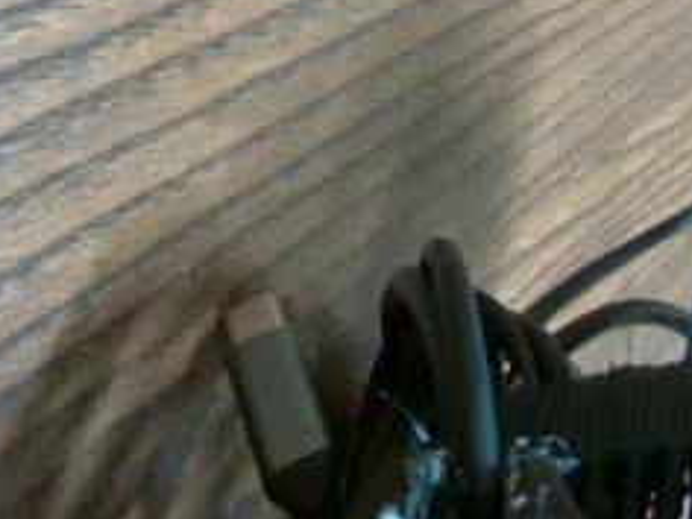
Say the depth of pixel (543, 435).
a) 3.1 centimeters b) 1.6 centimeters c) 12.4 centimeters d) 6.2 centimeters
c) 12.4 centimeters
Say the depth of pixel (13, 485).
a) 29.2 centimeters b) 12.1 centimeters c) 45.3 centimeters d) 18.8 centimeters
b) 12.1 centimeters
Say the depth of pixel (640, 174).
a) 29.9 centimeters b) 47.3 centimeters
a) 29.9 centimeters
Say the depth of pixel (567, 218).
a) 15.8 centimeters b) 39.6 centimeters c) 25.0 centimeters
c) 25.0 centimeters
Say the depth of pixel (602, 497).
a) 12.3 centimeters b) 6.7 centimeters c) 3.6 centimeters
a) 12.3 centimeters
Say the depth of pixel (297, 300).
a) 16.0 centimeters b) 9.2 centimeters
a) 16.0 centimeters
